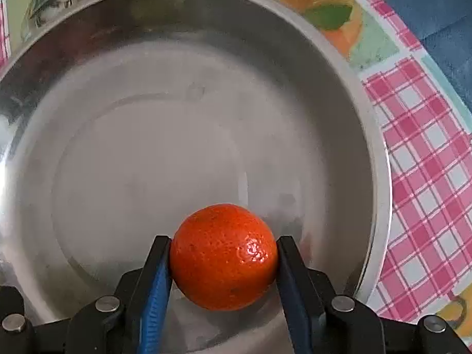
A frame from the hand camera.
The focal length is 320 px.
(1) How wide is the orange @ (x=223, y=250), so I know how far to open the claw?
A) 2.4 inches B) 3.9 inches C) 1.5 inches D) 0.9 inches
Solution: C)
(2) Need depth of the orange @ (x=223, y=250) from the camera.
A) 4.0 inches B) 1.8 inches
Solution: A)
